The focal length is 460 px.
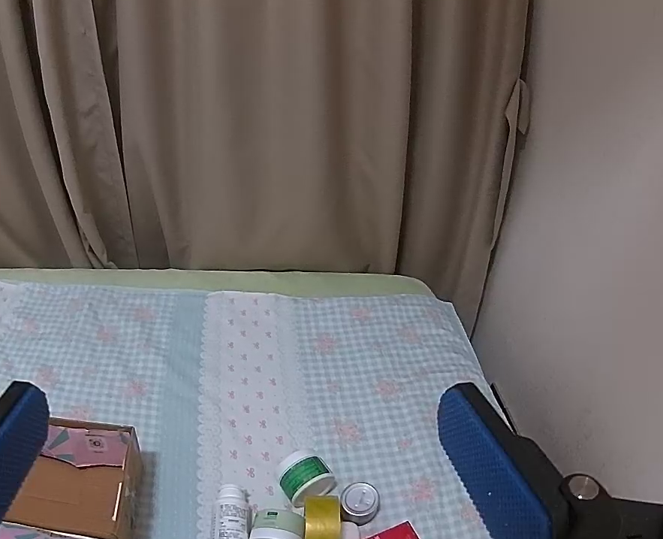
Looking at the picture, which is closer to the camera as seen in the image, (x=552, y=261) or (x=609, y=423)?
(x=609, y=423)

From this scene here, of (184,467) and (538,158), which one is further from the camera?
(538,158)

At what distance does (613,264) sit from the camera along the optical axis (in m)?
0.68

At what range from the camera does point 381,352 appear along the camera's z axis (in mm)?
868

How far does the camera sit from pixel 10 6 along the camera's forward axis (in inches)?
24.92

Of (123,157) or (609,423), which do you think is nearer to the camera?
(609,423)

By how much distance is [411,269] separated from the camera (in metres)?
1.17

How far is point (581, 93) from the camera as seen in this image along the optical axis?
725mm

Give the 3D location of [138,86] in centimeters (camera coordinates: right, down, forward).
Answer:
(-38.6, -38.2, 83.1)

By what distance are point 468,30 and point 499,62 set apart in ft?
0.31

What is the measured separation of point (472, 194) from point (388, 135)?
0.835 ft

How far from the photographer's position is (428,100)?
94.0 cm

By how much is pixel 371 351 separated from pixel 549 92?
2.096 ft

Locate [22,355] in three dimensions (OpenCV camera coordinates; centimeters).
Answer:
(-57.4, 17.2, 71.4)

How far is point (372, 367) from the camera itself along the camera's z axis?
2.734 ft

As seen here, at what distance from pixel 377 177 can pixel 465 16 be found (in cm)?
41.5

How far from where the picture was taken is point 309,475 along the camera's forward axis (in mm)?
572
